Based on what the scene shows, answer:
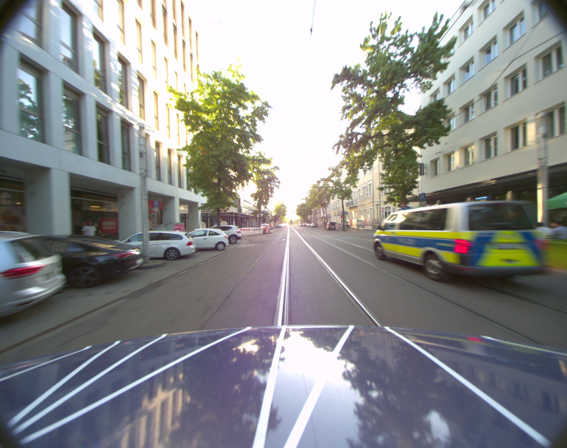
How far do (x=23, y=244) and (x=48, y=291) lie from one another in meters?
1.04

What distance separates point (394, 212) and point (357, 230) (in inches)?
245

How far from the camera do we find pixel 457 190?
44.1 ft

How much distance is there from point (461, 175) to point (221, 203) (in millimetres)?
19099

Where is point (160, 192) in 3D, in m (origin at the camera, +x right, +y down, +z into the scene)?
(-8.52, -2.31, 13.70)

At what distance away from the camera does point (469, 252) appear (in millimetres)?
4029

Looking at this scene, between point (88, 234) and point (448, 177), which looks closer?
point (88, 234)

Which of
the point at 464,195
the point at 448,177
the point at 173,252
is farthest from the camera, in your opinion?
the point at 448,177

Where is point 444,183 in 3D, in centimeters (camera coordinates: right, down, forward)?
(1405, -371, 1751)

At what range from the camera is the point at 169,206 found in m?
15.4

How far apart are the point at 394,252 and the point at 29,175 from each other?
44.2 feet

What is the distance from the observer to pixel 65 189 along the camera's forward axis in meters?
7.89

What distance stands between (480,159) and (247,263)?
1777cm

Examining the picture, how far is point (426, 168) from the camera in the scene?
19795 mm

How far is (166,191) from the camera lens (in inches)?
564

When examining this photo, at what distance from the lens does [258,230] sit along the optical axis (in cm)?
3165

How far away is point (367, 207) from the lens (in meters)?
35.3

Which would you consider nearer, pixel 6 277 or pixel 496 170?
pixel 6 277

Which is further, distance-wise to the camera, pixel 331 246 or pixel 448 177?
pixel 448 177

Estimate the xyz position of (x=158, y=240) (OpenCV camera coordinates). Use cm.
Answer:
(-667, 77, 1050)

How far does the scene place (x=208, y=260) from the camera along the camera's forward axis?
33.9ft

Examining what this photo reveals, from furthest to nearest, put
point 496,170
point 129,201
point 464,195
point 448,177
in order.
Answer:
point 448,177
point 464,195
point 496,170
point 129,201

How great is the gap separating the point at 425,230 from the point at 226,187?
11.8 meters
